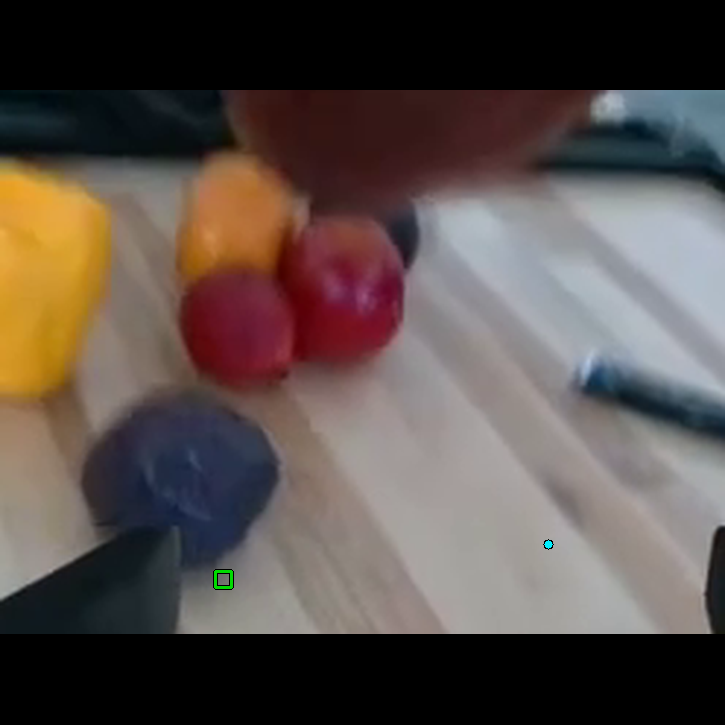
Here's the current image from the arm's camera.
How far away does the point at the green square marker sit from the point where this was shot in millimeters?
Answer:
318
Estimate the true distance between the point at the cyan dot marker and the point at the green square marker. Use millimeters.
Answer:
137
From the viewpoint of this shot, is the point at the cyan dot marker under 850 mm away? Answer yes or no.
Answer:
Yes
